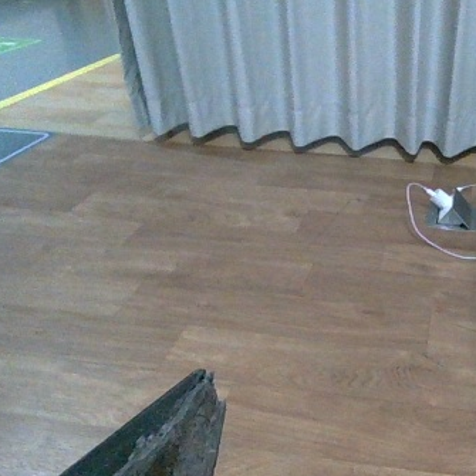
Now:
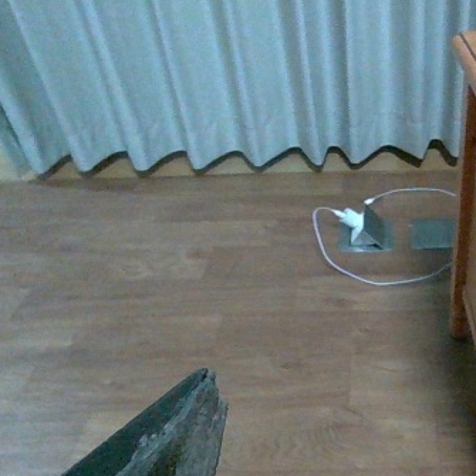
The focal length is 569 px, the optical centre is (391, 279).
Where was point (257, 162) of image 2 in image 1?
[355, 146]
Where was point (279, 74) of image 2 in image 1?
[388, 65]
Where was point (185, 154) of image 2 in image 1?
[288, 133]
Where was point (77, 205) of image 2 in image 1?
[188, 163]
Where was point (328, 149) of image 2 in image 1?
[423, 143]
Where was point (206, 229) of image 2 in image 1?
[303, 195]
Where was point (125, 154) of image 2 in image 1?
[235, 128]
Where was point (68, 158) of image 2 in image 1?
[185, 126]
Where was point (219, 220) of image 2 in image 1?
[315, 190]
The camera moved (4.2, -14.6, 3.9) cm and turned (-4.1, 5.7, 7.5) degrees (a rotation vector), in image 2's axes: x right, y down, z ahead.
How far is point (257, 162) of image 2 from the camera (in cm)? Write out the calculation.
Match in image 1: (355, 146)
Lens distortion: small
Corrected for the turn = (355, 146) rotated by (4.1, -5.7, -7.5) degrees = (276, 110)
Shift in y = 110 - 162 = -52 px
Pixels from centre = 110 - 279 = -169 px
Depth = (focal length · move down - pixels from centre · move ahead) / shift = (569 · (-14.6) - (-169) · 3.9) / (-52) = (-8307.4 - (-659.1)) / (-52) = -7648.3 / (-52) = 147.1 cm
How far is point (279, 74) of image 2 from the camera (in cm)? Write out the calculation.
Match in image 1: (388, 65)
Lens distortion: small
Corrected for the turn = (388, 65) rotated by (4.1, -5.7, -7.5) degrees = (299, 21)
Shift in y = 21 - 74 = -53 px
Pixels from centre = 21 - 279 = -258 px
Depth = (focal length · move down - pixels from centre · move ahead) / shift = (569 · (-14.6) - (-258) · 3.9) / (-53) = (-8307.4 - (-1006.2)) / (-53) = -7301.2 / (-53) = 137.8 cm
